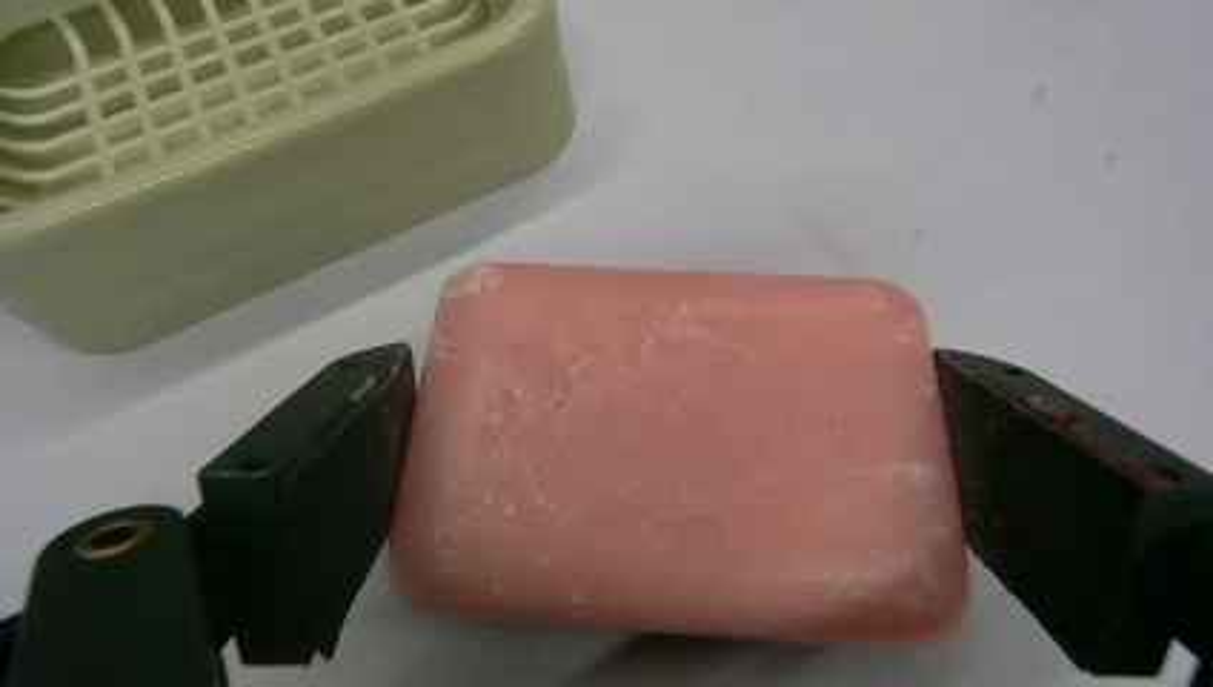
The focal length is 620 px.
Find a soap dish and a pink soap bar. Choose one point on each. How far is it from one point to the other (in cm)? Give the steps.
Soap dish: pixel (238, 135), depth ≈ 10.5 cm
Pink soap bar: pixel (679, 462), depth ≈ 7.6 cm
Gap across the image ≈ 8.8 cm
Depth gap = 10.5 − 7.6 = 2.9 cm
Straight-line distance = √(gap across the image² + depth gap²) = √(8.8² + 2.9²) = 9.3 cm
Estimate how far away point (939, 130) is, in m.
0.143
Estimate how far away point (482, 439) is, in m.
0.078
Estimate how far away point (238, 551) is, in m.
0.063
